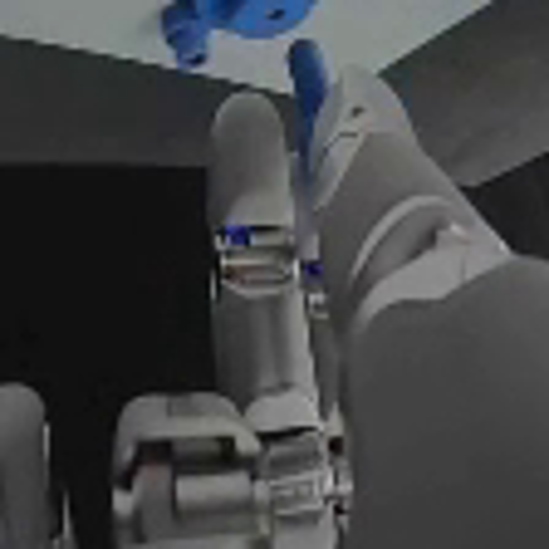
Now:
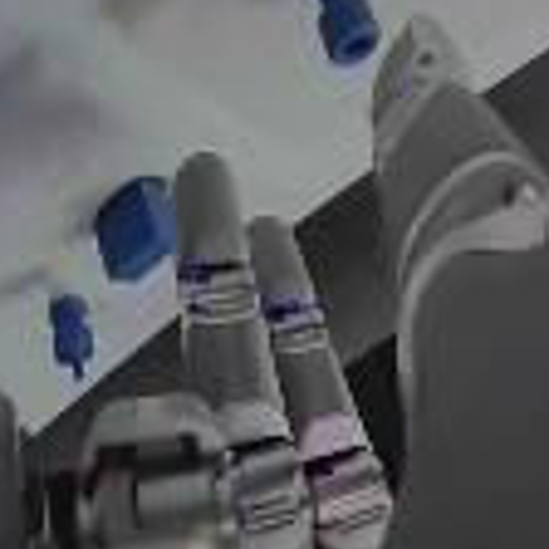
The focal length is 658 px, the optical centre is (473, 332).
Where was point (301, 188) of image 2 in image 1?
out of view
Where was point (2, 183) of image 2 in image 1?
out of view
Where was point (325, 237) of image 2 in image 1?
out of view
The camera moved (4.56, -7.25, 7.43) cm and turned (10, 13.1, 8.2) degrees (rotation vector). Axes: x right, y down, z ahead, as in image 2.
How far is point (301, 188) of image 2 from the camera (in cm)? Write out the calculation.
In image 1: out of view, so can't triangulate
Depth ≈ 26.0 cm
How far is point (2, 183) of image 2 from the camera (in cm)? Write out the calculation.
In image 1: out of view, so can't triangulate
Depth ≈ 13.3 cm
